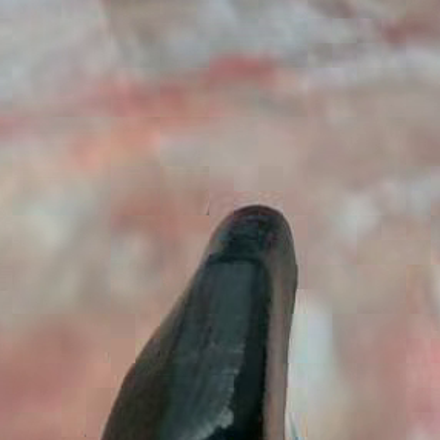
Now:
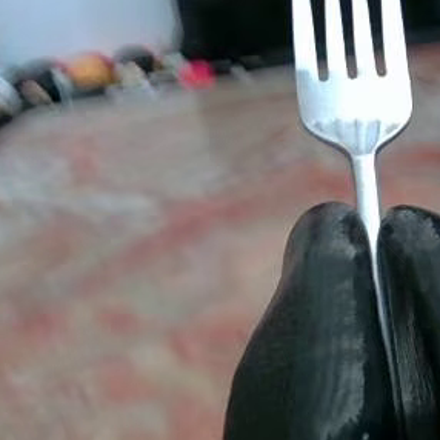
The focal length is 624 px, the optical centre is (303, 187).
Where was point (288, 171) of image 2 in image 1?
[86, 81]
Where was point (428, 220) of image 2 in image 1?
on the gripper
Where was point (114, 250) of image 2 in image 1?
out of view
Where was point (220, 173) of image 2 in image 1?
[17, 80]
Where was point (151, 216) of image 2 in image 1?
out of view
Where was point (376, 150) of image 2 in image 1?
moved
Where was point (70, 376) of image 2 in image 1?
out of view
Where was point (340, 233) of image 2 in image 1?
on the gripper
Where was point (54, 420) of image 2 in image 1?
out of view
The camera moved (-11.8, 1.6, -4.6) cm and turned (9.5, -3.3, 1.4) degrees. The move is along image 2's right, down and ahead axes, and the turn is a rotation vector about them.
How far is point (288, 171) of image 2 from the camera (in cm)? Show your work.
Same point in image 1: (86, 81)
Lens distortion: small
Corrected for the turn = (86, 81) rotated by (-9.5, 3.3, -1.4) degrees = (127, 191)
Disparity in x = 127 − 288 = -161 px
Pixels from centre = 127 − 303 = -176 px
Depth = (focal length × move right − pixels from centre × move ahead) ÷ disparity = (624 × (-11.8) − (-176) × (-4.6)) ÷ (-161) = (-7363.2 − 809.6) ÷ (-161) = -8172.8 ÷ (-161) = 50.8 cm
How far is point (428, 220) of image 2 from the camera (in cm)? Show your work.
Same point in image 1: it moves with the camera, so can't triangulate
Depth ≈ 8.7 cm
